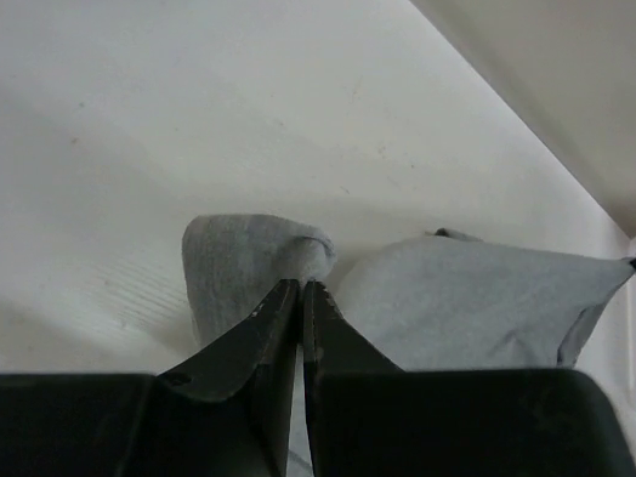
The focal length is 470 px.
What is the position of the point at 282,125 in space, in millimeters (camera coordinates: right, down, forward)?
(-28, -89, 375)

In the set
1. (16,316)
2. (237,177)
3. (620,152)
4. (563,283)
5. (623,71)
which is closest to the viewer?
(16,316)

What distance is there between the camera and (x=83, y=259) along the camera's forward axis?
266 millimetres

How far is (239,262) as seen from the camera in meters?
0.153

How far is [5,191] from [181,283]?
4.26 inches

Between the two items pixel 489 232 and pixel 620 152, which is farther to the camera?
pixel 620 152

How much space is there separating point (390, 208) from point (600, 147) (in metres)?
0.430

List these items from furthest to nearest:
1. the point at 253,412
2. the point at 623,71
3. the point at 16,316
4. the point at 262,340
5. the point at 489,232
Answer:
1. the point at 623,71
2. the point at 489,232
3. the point at 16,316
4. the point at 262,340
5. the point at 253,412

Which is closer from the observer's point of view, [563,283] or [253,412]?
[253,412]

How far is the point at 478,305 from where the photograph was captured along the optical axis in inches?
15.51

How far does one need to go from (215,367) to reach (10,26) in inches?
11.25

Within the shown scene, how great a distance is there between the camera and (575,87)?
60.6 cm

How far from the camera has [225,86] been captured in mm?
350

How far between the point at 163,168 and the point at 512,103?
0.490 meters

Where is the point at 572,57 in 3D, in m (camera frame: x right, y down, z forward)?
(0.309, -0.219, 0.571)

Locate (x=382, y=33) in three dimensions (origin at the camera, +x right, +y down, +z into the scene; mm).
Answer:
(66, -209, 481)

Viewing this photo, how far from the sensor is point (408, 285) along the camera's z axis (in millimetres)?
350

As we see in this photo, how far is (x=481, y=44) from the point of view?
1.917 feet

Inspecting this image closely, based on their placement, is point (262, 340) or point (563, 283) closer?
point (262, 340)

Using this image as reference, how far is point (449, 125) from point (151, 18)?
325 millimetres

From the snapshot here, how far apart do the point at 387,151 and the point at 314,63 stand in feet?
0.339

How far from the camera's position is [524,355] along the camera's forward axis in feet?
1.446

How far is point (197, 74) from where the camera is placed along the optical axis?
0.337 metres
